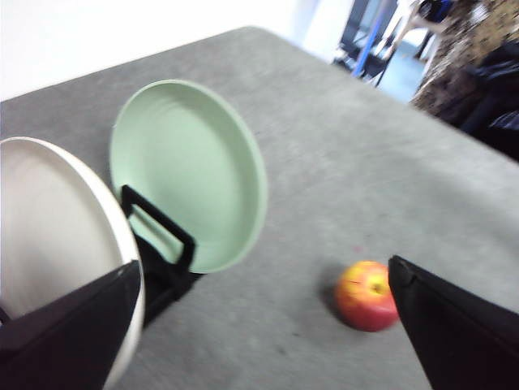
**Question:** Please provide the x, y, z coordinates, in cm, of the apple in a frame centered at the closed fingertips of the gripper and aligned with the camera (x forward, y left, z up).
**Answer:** (26.4, -10.5, -8.5)

